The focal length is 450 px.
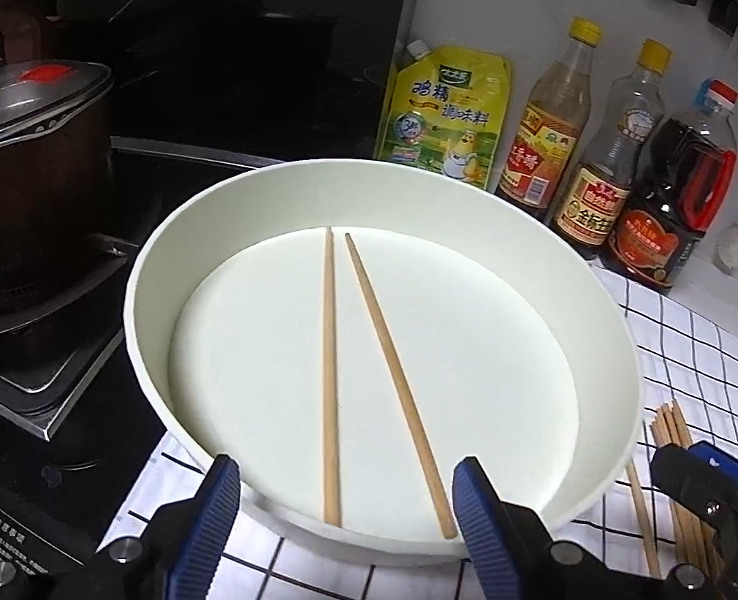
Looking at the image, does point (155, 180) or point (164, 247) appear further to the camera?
point (155, 180)

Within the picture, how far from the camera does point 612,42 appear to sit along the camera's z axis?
38.3cm

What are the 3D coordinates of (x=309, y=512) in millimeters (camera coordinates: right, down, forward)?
(-27, 97, 188)

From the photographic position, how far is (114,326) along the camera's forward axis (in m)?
0.273

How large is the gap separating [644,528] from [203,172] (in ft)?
1.761

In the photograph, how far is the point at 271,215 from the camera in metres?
0.327

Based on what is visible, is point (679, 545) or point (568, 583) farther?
point (679, 545)

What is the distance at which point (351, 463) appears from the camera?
8.38 inches

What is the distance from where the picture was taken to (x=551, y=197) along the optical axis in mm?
453

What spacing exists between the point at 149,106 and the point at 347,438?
47.7 cm

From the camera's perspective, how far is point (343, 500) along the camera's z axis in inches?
7.72

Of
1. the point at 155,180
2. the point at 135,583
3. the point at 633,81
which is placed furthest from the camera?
the point at 155,180

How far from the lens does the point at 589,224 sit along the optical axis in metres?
0.440

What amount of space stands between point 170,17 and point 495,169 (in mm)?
412

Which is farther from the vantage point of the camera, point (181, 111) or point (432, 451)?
point (181, 111)

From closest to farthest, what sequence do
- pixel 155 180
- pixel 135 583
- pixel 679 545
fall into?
pixel 135 583 < pixel 679 545 < pixel 155 180

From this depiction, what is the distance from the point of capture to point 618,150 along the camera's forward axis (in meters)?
0.395

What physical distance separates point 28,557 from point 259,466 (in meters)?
0.143

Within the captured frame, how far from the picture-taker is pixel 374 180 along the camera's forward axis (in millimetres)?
349

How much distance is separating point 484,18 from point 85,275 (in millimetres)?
457

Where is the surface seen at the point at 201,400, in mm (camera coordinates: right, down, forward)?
(-90, 53, 223)

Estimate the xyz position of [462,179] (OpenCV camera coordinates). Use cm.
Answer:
(10.7, -13.8, 49.0)

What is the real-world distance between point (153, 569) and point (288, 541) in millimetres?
147
